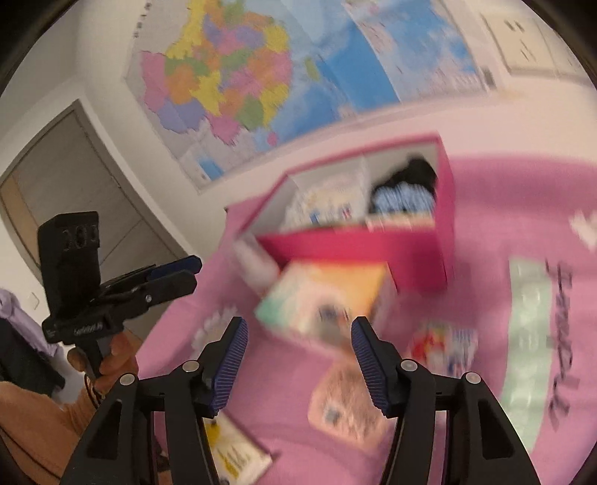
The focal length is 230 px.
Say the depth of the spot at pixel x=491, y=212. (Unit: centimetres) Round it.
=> 22
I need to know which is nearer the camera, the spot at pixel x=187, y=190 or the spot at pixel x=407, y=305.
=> spot at pixel x=407, y=305
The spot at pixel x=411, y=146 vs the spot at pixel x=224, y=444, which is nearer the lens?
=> spot at pixel x=224, y=444
